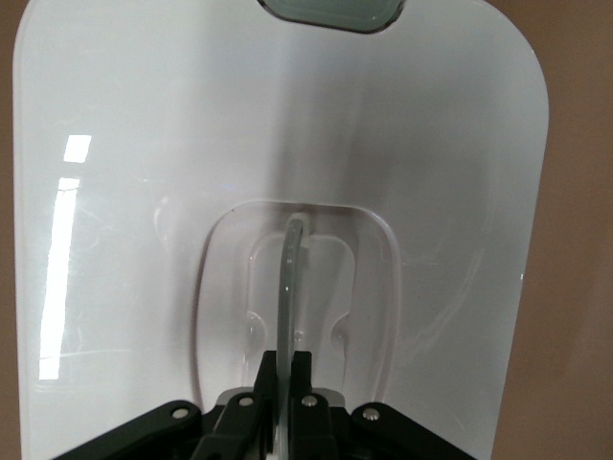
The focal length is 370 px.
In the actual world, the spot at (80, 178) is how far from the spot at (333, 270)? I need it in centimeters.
About 14.2 centimeters apart.

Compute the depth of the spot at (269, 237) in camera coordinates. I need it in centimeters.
Depth: 20.5 centimeters.

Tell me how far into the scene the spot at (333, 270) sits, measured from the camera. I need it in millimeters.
Estimated at 217 millimeters.

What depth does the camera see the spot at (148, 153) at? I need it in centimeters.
It's about 19.1 centimeters away.

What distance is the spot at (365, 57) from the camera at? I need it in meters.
Maybe 0.197 meters.

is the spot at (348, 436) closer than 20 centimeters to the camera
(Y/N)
Y

